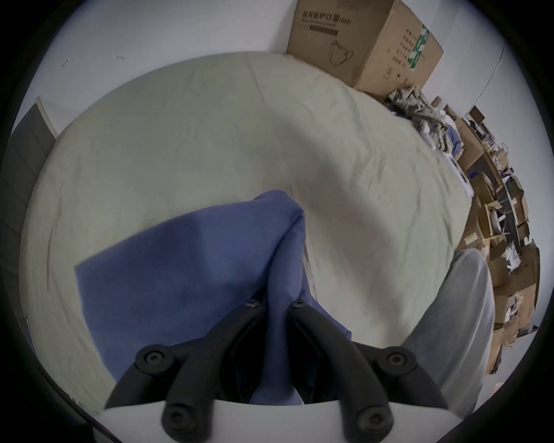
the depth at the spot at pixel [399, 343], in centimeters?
13.1 centimeters.
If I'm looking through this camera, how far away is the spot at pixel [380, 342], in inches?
5.2 inches.
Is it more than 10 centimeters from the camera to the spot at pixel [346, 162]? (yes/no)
Yes.
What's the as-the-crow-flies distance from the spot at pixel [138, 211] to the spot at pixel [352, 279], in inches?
10.2 inches.
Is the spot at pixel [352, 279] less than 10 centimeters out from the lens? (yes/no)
No.
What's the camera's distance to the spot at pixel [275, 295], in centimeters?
9.8 centimeters.
